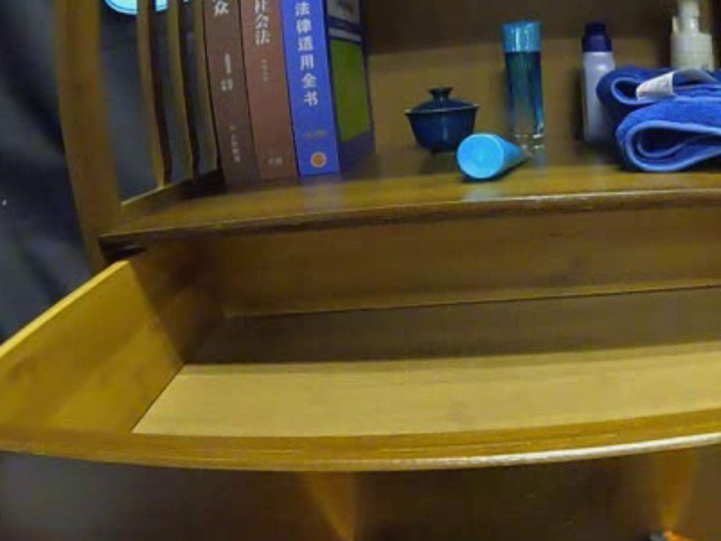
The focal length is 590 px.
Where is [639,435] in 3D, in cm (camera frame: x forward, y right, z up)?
(11.1, 5.9, -4.1)

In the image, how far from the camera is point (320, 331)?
0.448 metres

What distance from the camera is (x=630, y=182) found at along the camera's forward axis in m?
0.315

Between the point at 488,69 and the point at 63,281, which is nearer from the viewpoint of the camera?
the point at 488,69

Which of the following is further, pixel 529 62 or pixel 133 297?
pixel 529 62

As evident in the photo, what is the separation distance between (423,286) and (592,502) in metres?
0.343

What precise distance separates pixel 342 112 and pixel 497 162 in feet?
0.754

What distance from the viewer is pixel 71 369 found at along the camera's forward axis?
0.302 metres

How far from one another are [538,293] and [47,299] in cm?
117.3

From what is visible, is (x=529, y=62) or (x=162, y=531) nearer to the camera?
(x=162, y=531)

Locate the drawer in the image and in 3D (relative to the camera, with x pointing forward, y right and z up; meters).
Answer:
(509, 482), at (0.116, 0.030, -0.053)

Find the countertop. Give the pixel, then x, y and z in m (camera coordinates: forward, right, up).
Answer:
(419, 198), at (0.338, 0.033, 0.048)

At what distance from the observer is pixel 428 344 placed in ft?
1.304

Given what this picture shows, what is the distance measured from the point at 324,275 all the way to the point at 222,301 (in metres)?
0.098

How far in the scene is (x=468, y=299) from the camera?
0.450 meters

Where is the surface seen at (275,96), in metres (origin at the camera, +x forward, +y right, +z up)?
(0.510, -0.082, 0.179)

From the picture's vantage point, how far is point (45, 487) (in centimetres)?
15.1

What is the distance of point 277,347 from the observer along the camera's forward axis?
0.431 metres

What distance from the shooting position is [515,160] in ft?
1.290
